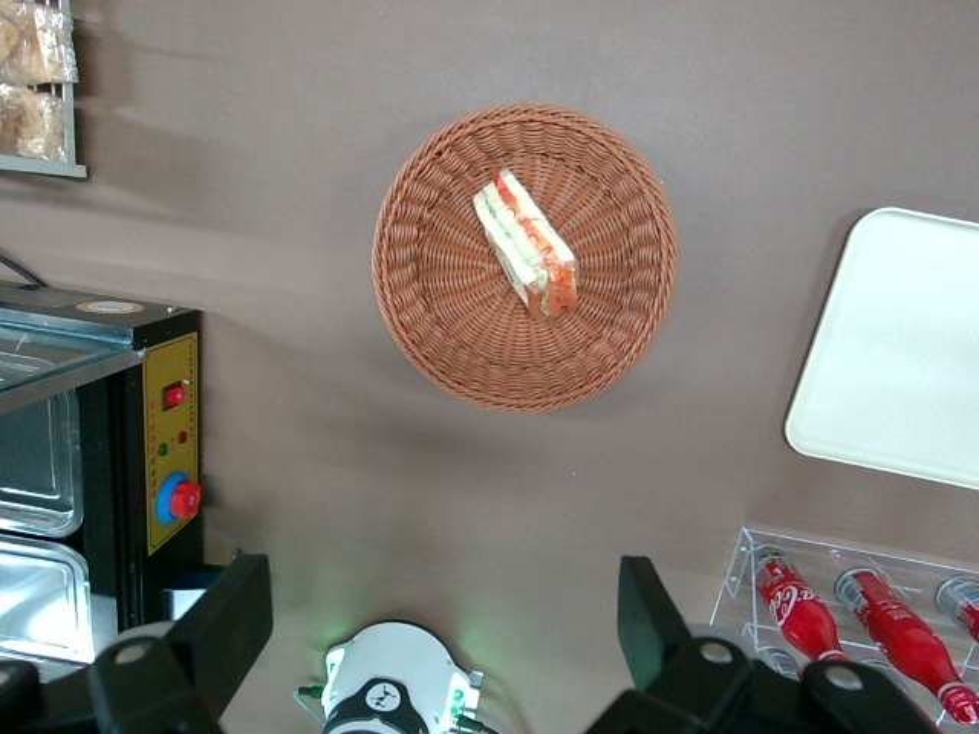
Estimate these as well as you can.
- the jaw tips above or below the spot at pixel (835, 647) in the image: above
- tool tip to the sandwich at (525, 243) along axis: 37.5 cm
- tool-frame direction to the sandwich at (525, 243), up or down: up
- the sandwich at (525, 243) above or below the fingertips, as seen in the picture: above
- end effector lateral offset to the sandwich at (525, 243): 4.2 cm to the right
